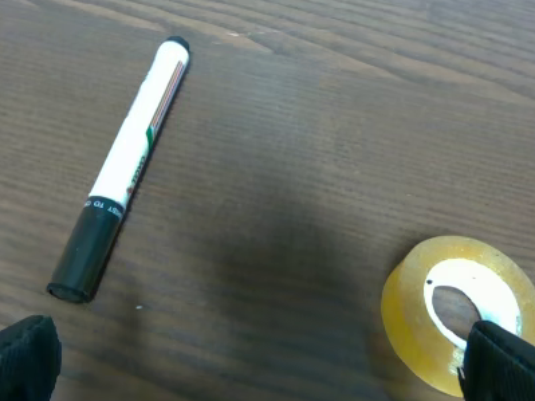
[request] What's the approach-axis offset to the marker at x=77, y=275 from the fingertips, in centimetres? Reply in plain English.
[reply] Around 5.6 centimetres forward.
[request] On which side, left or right, of the fingers is the marker? Reply in plain English.
[reply] I'm going with left.
